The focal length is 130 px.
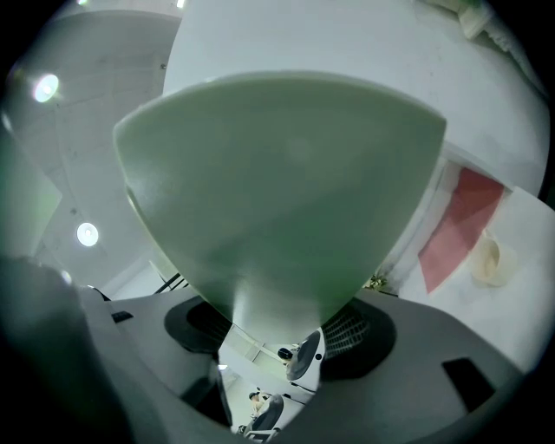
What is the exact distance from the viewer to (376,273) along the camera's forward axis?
46.4 cm

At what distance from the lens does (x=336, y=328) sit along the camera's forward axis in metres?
0.061

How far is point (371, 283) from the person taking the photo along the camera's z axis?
46.8cm

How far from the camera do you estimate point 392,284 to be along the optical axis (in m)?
0.489

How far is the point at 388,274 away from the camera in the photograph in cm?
48.0

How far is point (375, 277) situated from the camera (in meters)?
0.463

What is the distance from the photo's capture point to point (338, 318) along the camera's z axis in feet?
0.201
